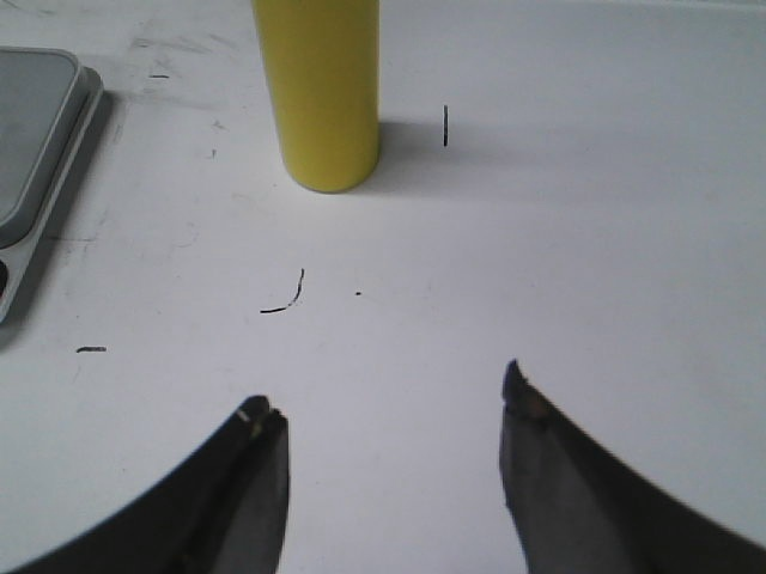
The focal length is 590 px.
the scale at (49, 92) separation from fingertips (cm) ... 35.7
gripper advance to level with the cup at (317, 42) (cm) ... 19.9
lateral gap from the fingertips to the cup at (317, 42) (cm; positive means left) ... 3.3
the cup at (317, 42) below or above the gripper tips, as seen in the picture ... above
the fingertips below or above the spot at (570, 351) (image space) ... below
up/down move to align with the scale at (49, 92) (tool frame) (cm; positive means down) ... -4.6
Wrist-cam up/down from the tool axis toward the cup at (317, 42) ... up
